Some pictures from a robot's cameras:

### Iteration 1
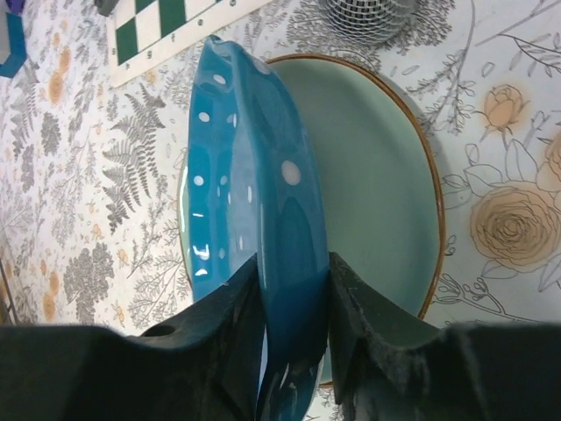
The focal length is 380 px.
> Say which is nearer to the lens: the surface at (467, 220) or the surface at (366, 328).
The surface at (366, 328).
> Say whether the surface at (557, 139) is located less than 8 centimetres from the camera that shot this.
No.
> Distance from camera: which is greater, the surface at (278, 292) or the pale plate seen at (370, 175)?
The pale plate seen at (370, 175).
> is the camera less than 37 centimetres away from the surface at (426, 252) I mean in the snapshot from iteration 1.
Yes.

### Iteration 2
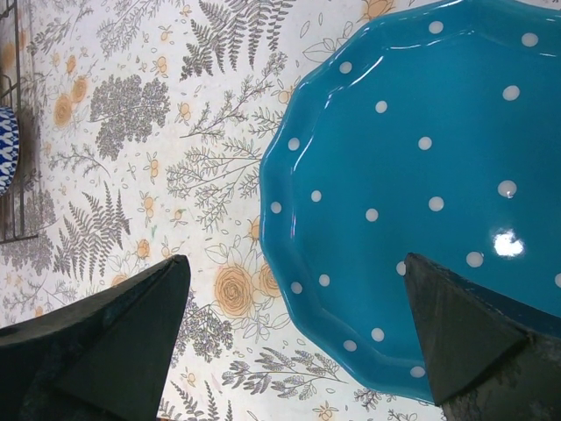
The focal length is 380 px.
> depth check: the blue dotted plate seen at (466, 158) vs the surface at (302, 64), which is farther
The surface at (302, 64).
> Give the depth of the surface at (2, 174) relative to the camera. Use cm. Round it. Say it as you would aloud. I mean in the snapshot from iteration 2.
Forty-five centimetres.

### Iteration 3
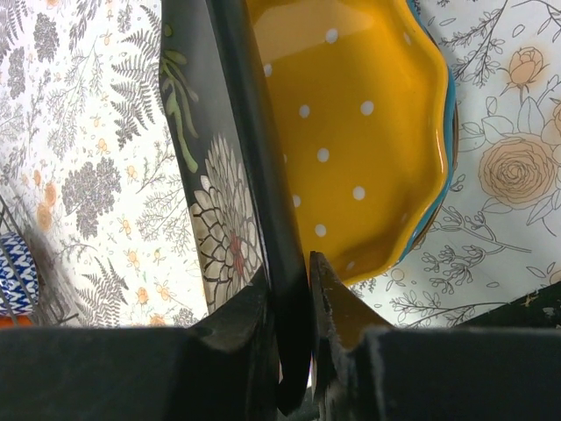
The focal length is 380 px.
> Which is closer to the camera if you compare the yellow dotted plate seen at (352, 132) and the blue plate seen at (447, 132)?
The blue plate.

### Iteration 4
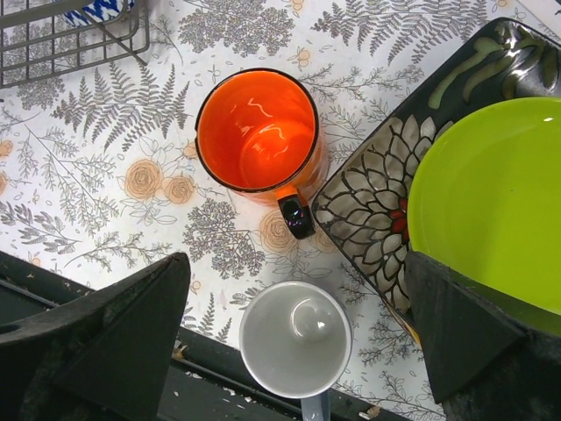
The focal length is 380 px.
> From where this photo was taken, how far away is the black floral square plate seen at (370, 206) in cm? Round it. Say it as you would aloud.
Twenty-six centimetres.

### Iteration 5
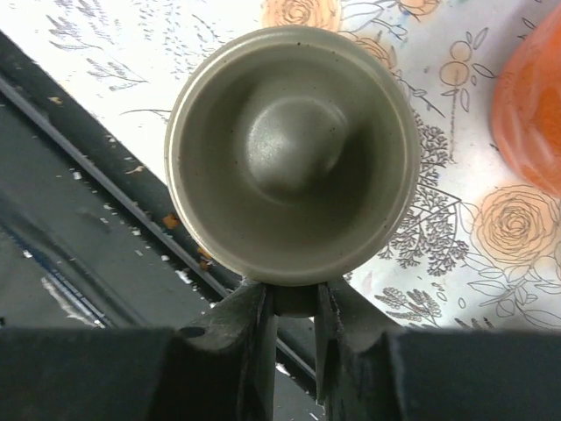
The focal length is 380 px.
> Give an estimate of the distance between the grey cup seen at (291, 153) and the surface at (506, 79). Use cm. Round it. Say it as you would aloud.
Ten centimetres.
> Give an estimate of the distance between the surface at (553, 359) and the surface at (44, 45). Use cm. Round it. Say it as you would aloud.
Twenty-seven centimetres.
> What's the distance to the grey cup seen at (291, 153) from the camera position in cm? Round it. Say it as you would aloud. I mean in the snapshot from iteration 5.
Fourteen centimetres.
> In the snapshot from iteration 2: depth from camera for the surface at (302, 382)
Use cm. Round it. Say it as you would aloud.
Twenty-six centimetres.
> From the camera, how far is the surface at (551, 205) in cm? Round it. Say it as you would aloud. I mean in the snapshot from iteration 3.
Twenty centimetres.
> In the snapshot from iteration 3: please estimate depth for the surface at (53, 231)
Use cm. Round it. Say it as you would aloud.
Fifty-two centimetres.
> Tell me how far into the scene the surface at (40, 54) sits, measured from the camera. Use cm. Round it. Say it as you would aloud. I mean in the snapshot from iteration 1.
Fifty-two centimetres.
